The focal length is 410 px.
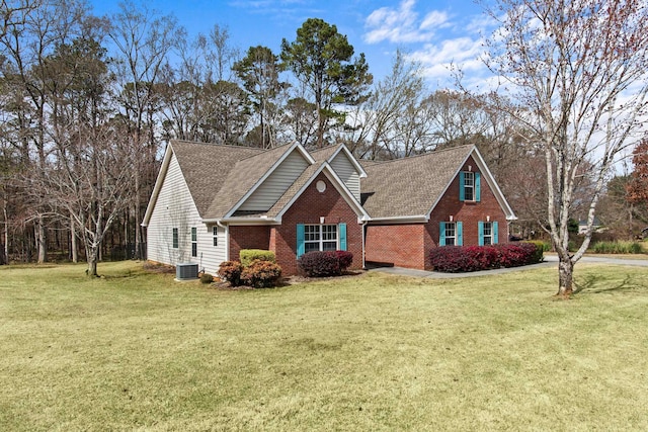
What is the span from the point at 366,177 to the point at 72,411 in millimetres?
21581

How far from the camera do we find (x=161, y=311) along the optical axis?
10.4 m

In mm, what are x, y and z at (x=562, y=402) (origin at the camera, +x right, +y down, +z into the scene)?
(2915, 2278, 5016)

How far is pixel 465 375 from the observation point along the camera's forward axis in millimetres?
5820

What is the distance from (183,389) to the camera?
17.5 feet

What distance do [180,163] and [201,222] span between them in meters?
3.77

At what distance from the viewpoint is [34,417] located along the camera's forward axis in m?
4.55

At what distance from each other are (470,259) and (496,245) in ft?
9.48

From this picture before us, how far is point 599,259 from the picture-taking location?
23.7 m

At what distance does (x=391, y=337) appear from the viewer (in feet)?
25.3

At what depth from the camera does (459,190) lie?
20.5 meters

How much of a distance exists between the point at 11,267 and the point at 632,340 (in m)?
29.6

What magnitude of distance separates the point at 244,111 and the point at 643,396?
34.6 m

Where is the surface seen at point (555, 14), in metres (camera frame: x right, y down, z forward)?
(5.90, -5.14, 10.46)

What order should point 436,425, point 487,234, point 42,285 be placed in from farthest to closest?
point 487,234 > point 42,285 > point 436,425

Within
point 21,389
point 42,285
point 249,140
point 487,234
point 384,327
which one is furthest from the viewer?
point 249,140

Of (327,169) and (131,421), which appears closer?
(131,421)

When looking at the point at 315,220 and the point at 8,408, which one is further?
the point at 315,220

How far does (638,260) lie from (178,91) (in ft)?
114

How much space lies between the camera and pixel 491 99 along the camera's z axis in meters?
12.2

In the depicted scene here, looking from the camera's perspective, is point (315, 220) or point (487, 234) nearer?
point (315, 220)

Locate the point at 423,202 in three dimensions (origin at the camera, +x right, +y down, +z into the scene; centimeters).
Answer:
(466, -62, 1917)

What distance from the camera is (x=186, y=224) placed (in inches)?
774
